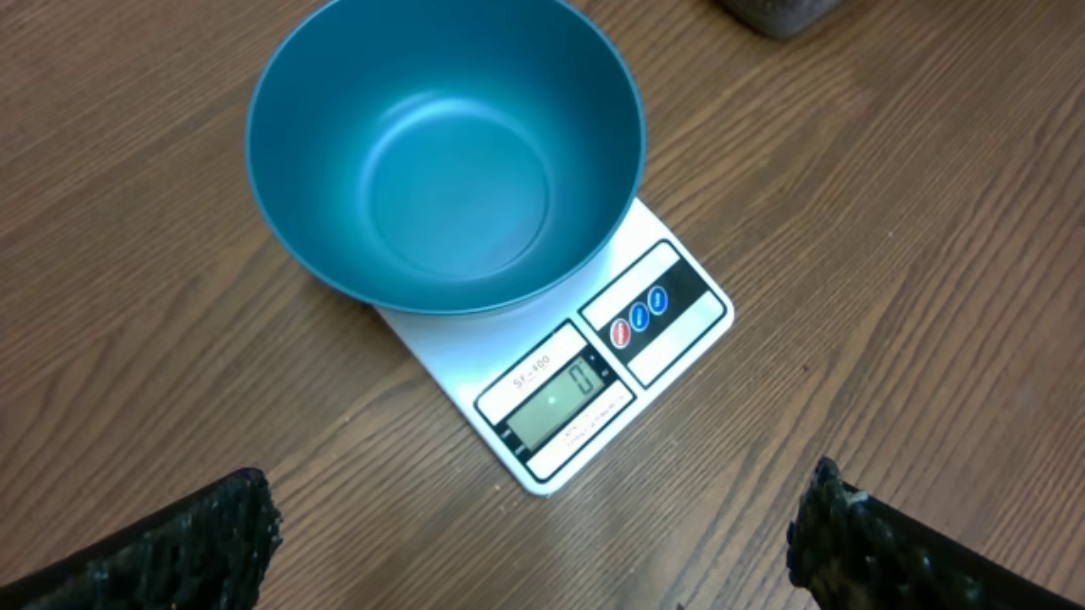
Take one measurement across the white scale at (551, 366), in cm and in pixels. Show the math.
Actual size ~ 15.1 cm
Edge pixels: (459, 407), (671, 233)
Size in the image = sqrt((671 - 459)**2 + (407 - 233)**2) = 274 px
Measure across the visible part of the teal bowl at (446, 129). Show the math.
Actual size ~ 16.6 cm
Edge pixels: (246, 157), (643, 157)
Size in the image = 643 - 246 = 397 px
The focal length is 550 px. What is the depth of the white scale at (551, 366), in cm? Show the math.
Distance = focal length * actual size / size in the image = 550 * 15.1 / 274 = 30.3 cm
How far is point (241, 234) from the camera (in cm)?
31.9
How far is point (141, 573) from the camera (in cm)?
6.6
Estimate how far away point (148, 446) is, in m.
0.282
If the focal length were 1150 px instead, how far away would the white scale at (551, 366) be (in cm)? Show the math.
Distance = focal length * actual size / size in the image = 1150 * 15.1 / 274 = 63.4 cm
